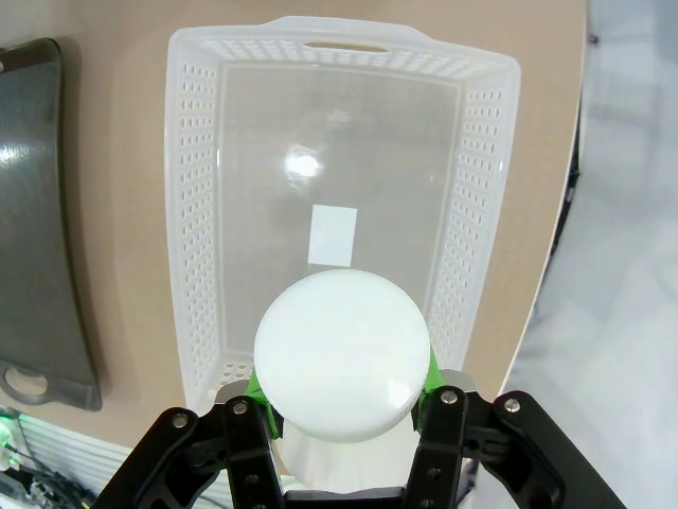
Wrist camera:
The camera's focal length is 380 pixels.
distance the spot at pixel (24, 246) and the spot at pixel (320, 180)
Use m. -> 0.317m
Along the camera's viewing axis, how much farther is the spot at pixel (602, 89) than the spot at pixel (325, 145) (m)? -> 0.637m
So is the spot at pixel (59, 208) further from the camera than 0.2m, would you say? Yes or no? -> yes
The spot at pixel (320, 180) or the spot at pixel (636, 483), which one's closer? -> the spot at pixel (320, 180)
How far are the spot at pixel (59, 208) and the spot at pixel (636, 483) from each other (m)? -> 1.289m
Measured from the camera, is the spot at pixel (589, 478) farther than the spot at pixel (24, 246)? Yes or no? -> no
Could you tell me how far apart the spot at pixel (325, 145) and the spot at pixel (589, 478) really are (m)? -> 0.271m
